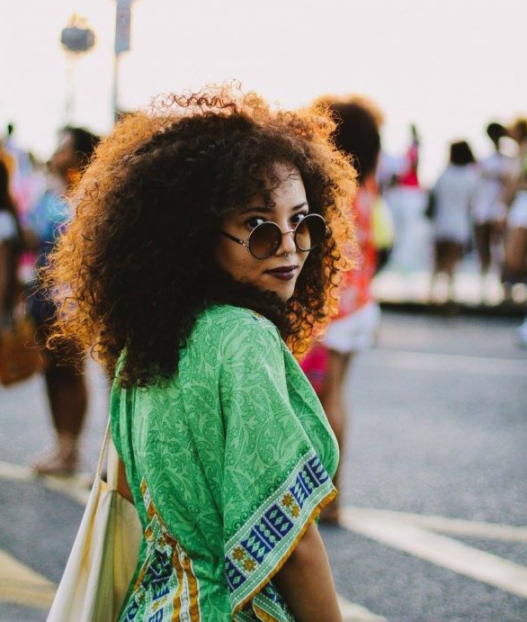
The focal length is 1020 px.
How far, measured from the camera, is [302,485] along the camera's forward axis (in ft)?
5.27

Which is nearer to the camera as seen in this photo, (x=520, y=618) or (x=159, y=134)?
(x=159, y=134)

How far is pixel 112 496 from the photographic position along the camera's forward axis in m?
1.94

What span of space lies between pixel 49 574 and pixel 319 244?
88.2 inches

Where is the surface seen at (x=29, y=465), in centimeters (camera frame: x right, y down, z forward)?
(-123, 81, 537)

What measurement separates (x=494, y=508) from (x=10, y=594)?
229cm

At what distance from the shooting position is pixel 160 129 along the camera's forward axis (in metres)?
1.89

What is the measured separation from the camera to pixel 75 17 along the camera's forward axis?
4296 millimetres

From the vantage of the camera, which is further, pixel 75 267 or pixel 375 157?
pixel 375 157

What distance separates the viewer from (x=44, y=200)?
5.20m

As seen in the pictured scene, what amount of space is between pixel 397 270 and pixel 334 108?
1064 centimetres

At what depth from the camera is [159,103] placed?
6.37 ft

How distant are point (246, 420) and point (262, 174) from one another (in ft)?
1.54

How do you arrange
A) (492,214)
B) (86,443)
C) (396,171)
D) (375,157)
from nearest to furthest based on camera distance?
(375,157)
(86,443)
(492,214)
(396,171)

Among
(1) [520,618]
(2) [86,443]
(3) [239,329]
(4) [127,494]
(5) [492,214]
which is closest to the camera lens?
(3) [239,329]

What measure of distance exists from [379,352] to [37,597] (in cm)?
628

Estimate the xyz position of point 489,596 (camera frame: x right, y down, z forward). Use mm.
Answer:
(809, 1020, 3661)

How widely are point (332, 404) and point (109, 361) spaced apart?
2395mm

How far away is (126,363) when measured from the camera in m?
1.83

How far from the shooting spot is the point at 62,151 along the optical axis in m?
5.13

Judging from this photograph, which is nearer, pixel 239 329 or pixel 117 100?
pixel 239 329

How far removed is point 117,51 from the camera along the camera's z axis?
350 cm

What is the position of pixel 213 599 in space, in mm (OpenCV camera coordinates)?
(-81, 464, 1651)
